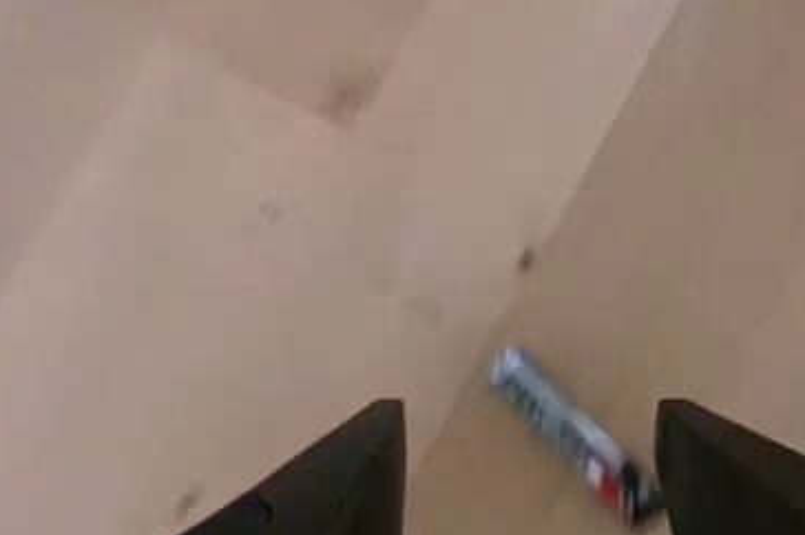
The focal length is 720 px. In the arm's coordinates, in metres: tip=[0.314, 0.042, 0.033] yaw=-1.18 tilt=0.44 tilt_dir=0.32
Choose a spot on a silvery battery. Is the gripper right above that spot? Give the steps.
Silvery battery: at (567, 434)
Going straight down, the gripper lands at: (518, 420)
Offset right in the image ≈ 0.011 m
Offset up in the image ≈ -0.003 m
Image right, in the arm's axes = (cos(yaw), sin(yaw)) = (cos(-1.18), sin(-1.18)) = (0.381, -0.925)
Image up, in the arm's axes = (-sin(yaw), cos(yaw)) = (0.925, 0.381)
Move = offset right × image right + offset up × image up = 0.011 × (0.381, -0.925) + (-0.003) × (0.925, 0.381) = (0.001, -0.011) m
Goal = tip + move = (0.314, 0.042) + (0.001, -0.011) = (0.315, 0.031) m
Distance to move = √(0.001² + (-0.011)²) = 0.011 m
Lined up (within 0.02 m)? 0.011 < 0.02, so yes
